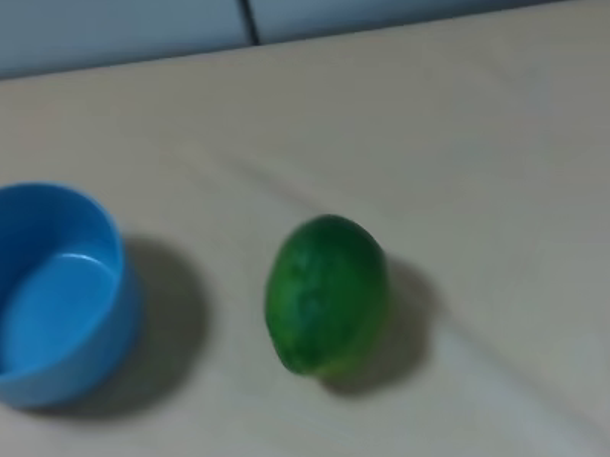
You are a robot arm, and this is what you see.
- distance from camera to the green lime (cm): 43.2
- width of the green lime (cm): 6.1
